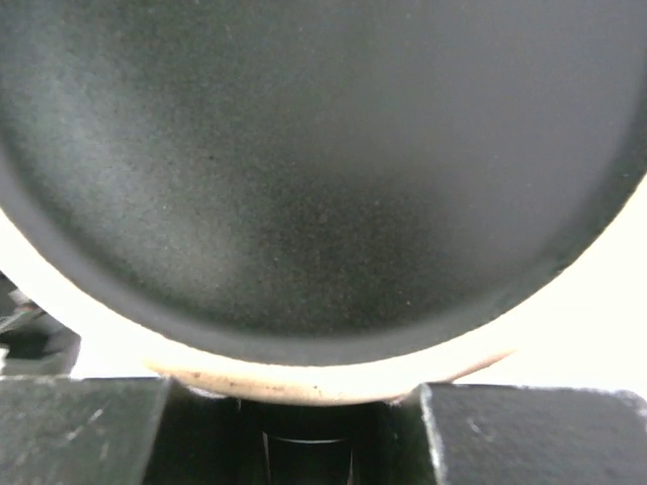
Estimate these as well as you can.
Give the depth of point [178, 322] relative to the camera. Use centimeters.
Approximately 6.3 centimeters.
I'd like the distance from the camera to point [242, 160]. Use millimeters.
It's 67 millimeters away.
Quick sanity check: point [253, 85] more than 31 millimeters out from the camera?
yes
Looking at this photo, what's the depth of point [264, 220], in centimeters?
About 6.6 centimeters.
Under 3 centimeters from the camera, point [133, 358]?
no
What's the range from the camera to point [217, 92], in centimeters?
Somewhere near 6.8 centimeters.
